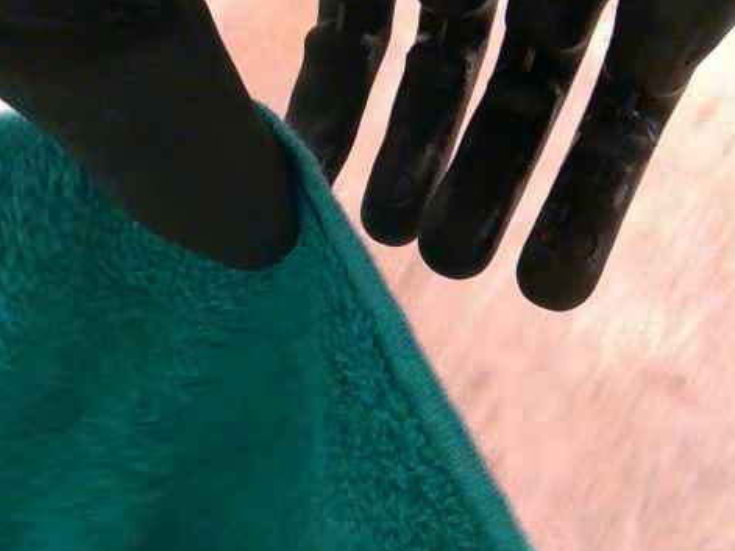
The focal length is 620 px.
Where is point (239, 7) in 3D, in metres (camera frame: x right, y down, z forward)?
(-0.182, -0.381, 0.879)

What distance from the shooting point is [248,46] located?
85.2 cm

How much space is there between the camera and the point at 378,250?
2.330 feet

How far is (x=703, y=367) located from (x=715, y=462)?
0.299 ft

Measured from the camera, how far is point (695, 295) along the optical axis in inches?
24.75

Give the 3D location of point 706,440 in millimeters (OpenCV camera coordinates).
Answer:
(323, 158, 579)

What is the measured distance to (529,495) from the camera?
589 millimetres

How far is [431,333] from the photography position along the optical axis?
0.665 metres

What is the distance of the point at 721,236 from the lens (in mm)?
645

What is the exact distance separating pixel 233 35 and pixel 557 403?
0.649 metres

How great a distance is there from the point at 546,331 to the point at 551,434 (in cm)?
10.6

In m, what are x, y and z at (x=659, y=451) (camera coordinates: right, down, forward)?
(0.280, 0.169, 0.582)

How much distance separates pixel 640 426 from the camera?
1.947ft

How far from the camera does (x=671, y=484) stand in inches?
22.44

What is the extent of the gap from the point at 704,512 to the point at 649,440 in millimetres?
76

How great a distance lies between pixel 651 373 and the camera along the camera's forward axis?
1.997 feet
